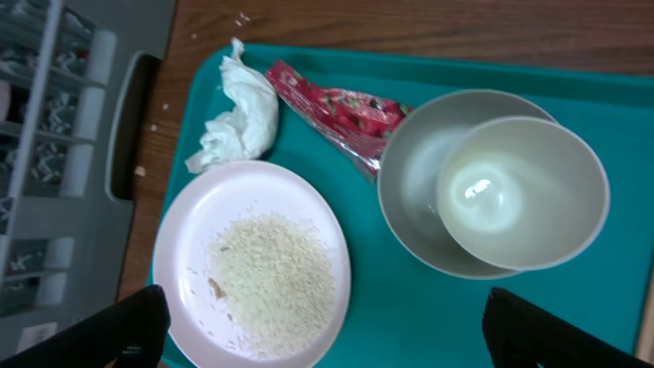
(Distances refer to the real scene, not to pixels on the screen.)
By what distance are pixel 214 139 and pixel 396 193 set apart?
167 millimetres

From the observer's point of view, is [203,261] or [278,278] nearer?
[278,278]

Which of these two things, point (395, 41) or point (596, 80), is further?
point (395, 41)

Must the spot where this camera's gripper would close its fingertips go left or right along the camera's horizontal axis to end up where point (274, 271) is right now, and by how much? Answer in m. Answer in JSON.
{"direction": "left", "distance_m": 0.042}

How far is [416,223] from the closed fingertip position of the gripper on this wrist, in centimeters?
16.7

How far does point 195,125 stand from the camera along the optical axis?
0.32m

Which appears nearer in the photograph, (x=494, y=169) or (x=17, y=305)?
(x=494, y=169)

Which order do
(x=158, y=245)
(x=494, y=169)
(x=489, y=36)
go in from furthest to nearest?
1. (x=158, y=245)
2. (x=489, y=36)
3. (x=494, y=169)

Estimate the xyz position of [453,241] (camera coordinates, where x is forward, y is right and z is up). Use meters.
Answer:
(0.243, 0.095, -0.043)

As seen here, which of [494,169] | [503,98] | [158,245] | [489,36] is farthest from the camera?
[158,245]

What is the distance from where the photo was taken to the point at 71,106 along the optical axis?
0.927ft

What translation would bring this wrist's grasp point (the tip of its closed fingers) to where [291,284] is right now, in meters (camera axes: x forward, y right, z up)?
(0.183, -0.027, -0.051)

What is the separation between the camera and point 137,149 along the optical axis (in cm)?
35.4

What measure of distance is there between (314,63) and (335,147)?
7.7 cm

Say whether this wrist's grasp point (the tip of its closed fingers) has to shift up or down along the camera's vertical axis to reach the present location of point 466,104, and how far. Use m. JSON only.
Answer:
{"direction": "up", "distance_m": 0.088}

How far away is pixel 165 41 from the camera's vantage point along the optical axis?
1.146 ft

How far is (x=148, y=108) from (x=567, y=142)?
1.212ft

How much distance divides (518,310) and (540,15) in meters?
0.27

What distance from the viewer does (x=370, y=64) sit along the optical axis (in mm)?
274

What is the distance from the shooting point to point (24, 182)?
0.833 ft

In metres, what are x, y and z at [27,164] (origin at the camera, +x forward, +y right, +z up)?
(0.255, -0.230, 0.014)

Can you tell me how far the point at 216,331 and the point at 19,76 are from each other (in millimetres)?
346

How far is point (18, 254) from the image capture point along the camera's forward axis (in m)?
0.26

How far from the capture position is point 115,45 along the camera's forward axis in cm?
30.2

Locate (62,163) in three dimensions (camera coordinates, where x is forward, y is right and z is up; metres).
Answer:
(0.283, -0.225, 0.017)

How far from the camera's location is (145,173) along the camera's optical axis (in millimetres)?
347

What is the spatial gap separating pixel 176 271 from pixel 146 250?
52 millimetres
